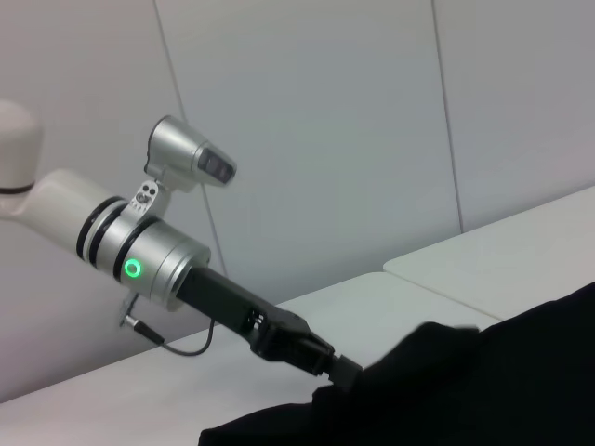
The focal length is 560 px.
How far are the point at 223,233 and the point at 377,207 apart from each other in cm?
23.9

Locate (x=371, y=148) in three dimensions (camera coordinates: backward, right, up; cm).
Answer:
(-82.8, 10.1, 11.4)

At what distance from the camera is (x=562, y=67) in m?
0.910

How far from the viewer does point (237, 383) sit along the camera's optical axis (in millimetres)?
587

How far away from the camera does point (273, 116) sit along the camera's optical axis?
0.768 metres

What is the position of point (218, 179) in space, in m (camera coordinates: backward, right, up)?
(-0.475, -0.071, 0.038)

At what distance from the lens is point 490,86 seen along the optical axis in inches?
34.38

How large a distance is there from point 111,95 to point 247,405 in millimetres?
409

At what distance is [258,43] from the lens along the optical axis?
0.740 m

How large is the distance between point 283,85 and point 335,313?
0.313 meters

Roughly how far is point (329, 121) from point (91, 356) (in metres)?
0.451

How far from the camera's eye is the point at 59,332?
2.383 ft

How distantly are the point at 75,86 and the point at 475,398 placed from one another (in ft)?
1.831

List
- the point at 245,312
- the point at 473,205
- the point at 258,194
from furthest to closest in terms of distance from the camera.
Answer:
the point at 473,205, the point at 258,194, the point at 245,312

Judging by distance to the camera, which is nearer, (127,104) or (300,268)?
(127,104)

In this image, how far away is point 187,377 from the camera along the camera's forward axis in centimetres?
62.3

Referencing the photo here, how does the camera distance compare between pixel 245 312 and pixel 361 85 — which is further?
pixel 361 85

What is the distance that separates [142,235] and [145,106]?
320mm

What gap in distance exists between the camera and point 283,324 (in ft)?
1.394

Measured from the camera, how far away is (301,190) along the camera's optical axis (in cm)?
80.5

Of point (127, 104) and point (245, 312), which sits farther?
point (127, 104)

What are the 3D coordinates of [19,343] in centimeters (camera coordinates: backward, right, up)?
(-71.1, -35.4, -14.8)

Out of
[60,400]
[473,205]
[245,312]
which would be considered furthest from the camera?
[473,205]
